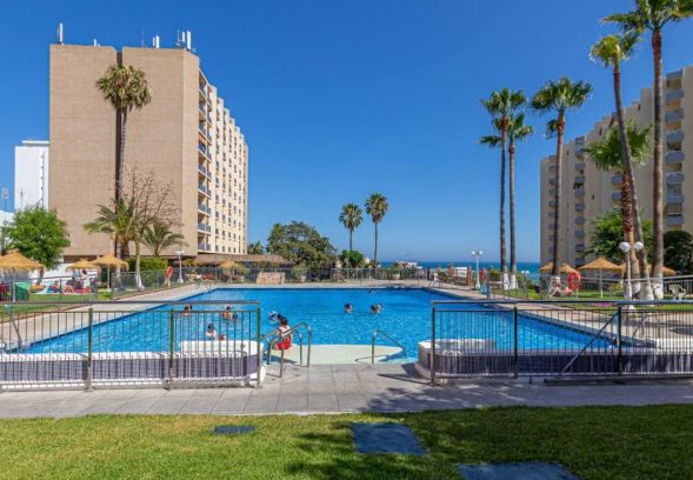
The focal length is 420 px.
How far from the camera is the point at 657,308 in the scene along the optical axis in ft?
29.1

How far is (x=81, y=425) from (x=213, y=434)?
1.77m

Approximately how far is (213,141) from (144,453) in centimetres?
5714

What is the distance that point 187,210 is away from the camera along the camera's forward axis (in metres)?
46.4

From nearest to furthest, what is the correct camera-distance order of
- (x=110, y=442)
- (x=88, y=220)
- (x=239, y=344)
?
(x=110, y=442) → (x=239, y=344) → (x=88, y=220)

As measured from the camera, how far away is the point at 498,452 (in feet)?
14.6

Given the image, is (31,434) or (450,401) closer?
(31,434)

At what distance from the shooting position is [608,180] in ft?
184

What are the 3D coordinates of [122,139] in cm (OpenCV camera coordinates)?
(-1910, -858, 3568)

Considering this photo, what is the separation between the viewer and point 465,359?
7.77 meters

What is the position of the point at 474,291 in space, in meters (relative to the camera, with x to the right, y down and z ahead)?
(9.15, 3.67, 30.49)

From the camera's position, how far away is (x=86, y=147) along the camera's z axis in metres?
45.2

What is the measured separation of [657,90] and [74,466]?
24158 mm

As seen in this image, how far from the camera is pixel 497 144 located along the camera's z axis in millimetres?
35375

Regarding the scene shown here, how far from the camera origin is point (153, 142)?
150ft

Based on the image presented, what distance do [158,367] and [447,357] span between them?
515cm

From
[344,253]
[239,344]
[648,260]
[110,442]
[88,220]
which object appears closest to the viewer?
[110,442]

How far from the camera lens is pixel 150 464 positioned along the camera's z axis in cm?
407

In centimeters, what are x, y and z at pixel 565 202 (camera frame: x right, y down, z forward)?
(3522, -596, 6906)

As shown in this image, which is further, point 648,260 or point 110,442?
point 648,260

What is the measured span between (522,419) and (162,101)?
4912 centimetres

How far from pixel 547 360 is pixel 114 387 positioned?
7.77m

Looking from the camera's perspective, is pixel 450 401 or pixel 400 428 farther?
pixel 450 401
